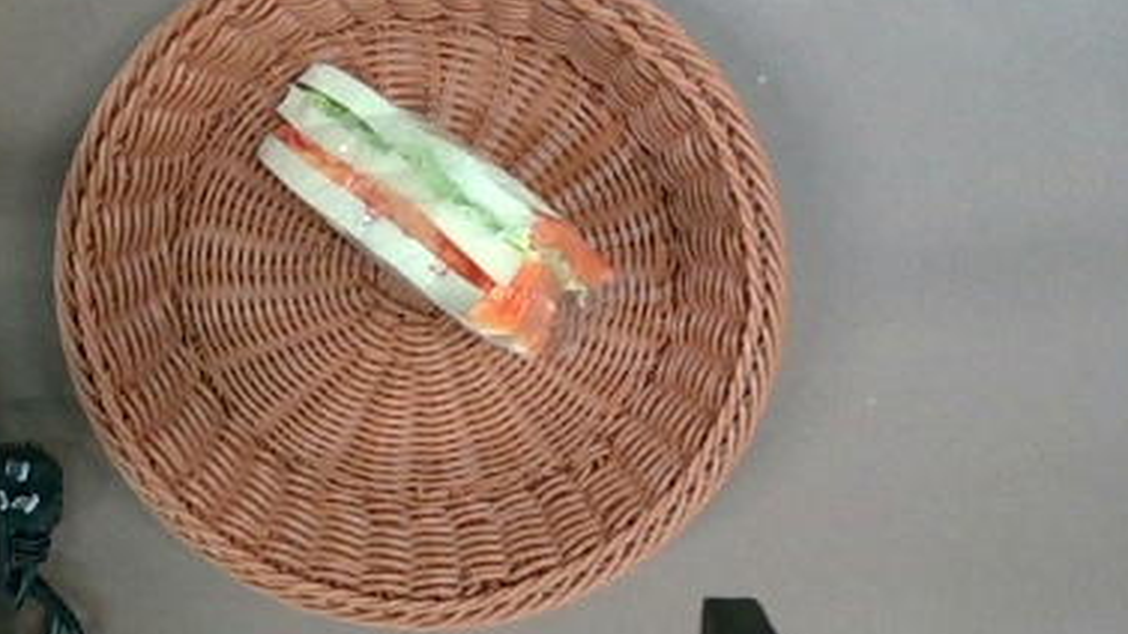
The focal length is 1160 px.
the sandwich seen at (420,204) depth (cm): 41.1
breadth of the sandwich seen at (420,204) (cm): 5.0
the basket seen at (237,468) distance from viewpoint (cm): 52.1
